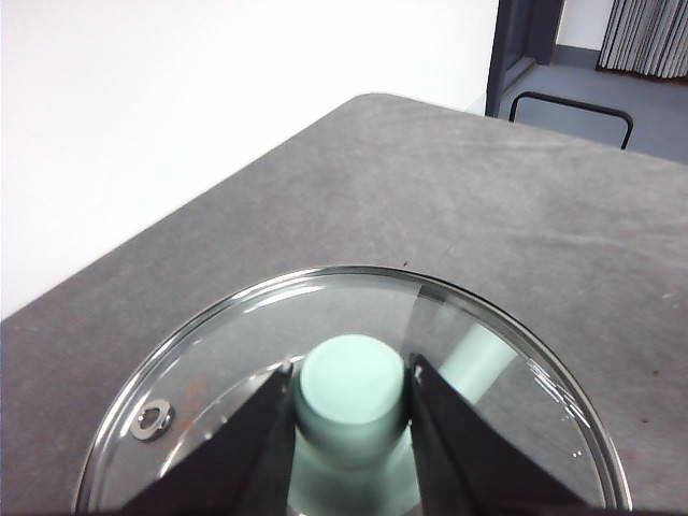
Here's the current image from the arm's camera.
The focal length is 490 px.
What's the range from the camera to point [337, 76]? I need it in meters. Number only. 0.787
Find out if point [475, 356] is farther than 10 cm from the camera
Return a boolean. True
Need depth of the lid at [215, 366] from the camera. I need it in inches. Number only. 7.1
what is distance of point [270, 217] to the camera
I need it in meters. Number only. 0.585
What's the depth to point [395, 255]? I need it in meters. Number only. 0.531
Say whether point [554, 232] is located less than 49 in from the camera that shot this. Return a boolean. True
